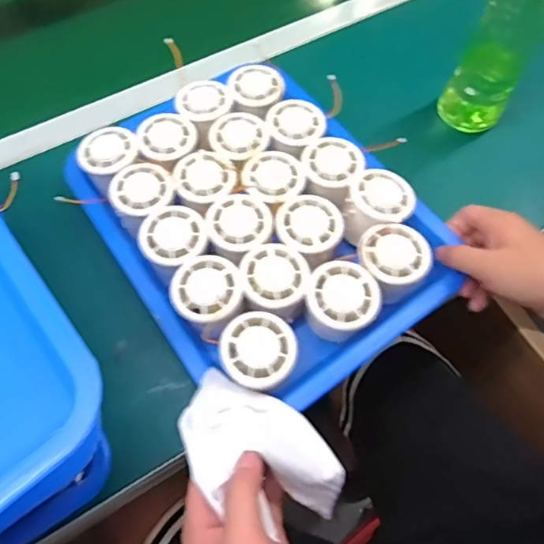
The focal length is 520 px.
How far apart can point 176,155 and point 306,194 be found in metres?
0.130

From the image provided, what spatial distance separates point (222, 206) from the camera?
459mm

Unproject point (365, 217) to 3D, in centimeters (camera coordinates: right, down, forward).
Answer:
(8.1, -5.1, 45.8)

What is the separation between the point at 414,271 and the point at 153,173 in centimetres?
24.8

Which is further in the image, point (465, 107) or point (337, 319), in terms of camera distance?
point (465, 107)

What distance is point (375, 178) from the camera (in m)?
0.472

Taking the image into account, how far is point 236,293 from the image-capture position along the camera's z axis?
1.382ft

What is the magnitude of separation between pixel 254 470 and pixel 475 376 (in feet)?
2.136

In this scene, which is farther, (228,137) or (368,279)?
(228,137)

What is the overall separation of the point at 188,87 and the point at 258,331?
0.890ft

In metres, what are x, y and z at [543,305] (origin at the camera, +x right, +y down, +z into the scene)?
(0.208, 0.023, 0.420)

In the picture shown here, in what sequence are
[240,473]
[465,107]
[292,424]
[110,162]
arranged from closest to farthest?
[240,473]
[292,424]
[110,162]
[465,107]

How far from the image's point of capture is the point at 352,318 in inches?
16.55

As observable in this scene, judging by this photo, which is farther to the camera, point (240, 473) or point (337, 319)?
point (337, 319)

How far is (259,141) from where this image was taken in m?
0.489

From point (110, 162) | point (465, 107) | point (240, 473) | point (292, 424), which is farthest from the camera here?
point (465, 107)

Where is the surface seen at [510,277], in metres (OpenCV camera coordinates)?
(0.187, 0.001, 0.426)

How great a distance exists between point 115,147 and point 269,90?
0.166 m

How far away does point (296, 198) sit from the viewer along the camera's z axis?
46.3 cm

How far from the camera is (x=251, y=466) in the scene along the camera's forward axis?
34.3cm

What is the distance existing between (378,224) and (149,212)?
0.201 meters

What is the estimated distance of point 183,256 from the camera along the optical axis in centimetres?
43.5

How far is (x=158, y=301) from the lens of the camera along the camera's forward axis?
0.442 m
